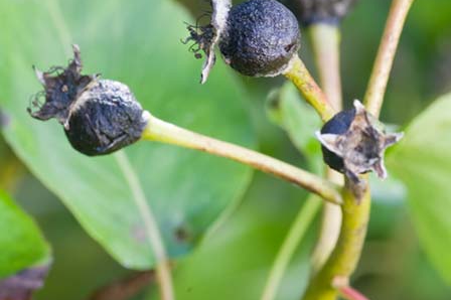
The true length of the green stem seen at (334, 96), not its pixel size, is 4 cm.
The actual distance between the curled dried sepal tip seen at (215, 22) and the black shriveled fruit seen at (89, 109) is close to 2 cm.
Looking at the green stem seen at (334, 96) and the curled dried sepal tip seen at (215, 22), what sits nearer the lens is the curled dried sepal tip.
